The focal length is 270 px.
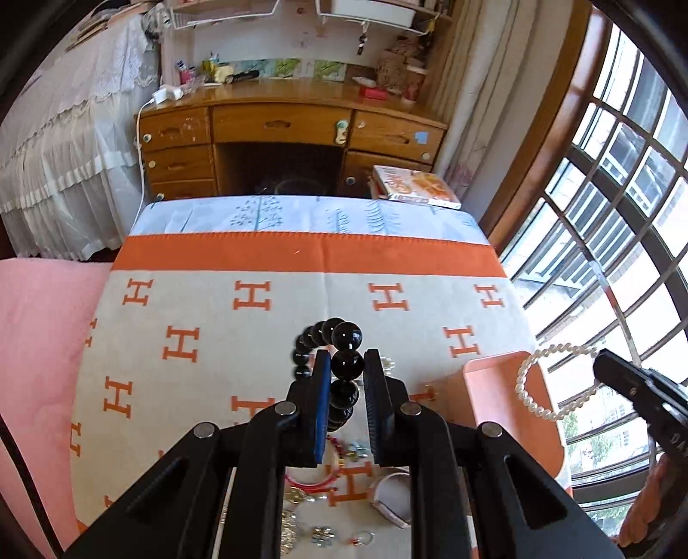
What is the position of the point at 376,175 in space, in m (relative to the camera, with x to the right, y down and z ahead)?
(0.104, -0.353, 0.744)

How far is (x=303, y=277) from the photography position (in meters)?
0.34

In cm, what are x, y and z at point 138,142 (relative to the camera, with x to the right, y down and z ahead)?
(-75.9, -55.4, 64.2)

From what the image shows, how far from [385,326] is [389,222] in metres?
0.20

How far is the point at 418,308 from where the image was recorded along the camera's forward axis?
338mm

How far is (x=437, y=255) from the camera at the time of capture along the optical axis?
0.41 metres

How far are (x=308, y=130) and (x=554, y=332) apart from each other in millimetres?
1018

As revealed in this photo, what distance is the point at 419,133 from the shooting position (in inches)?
30.70

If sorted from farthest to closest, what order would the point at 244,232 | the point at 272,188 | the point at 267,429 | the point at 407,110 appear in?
the point at 272,188
the point at 407,110
the point at 244,232
the point at 267,429

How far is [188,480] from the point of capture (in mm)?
44

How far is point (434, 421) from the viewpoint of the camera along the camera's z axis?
0.07 m

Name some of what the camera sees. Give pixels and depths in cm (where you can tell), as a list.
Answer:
- orange-and-cream H-patterned blanket (207, 310): 29.0 cm
- pink tray (486, 379): 28.6 cm
- bracelet (340, 370)

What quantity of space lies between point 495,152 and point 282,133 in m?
0.74

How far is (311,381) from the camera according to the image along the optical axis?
0.10 meters

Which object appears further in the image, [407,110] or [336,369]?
[407,110]

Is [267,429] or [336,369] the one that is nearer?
[267,429]

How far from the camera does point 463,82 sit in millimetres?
599

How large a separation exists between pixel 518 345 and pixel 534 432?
0.13 meters
